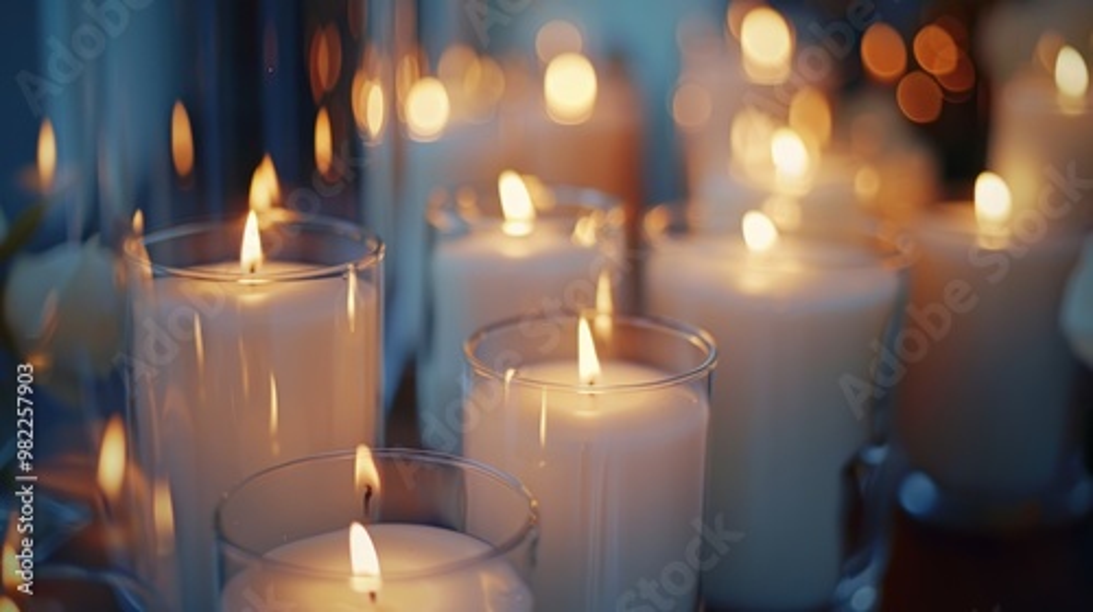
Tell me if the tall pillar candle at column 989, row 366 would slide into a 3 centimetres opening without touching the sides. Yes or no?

No.

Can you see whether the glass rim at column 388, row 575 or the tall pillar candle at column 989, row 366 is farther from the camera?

The tall pillar candle.

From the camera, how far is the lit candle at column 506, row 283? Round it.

~86 centimetres.

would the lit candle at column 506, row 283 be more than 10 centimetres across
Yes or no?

No.

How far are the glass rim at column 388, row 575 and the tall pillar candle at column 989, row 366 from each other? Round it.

~35 centimetres.

